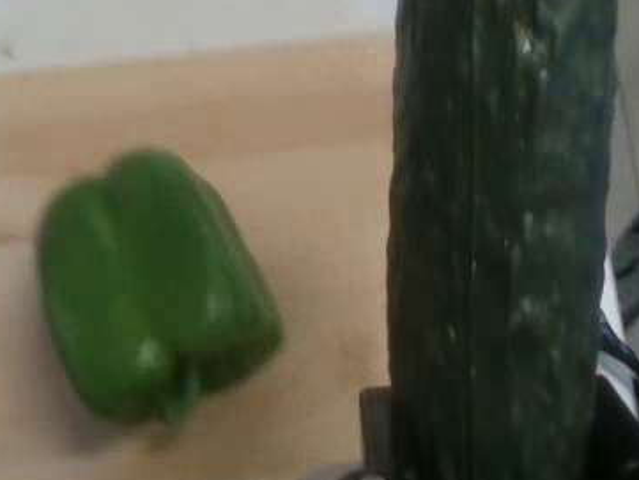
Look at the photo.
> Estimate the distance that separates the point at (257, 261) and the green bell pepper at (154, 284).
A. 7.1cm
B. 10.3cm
A
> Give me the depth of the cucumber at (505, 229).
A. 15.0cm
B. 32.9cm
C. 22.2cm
A
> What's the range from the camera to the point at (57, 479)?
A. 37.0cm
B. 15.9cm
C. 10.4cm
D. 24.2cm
A
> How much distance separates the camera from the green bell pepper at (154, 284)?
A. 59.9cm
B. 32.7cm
B
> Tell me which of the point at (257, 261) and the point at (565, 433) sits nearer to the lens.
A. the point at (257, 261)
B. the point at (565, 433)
B
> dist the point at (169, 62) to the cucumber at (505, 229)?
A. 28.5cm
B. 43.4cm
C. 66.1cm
A
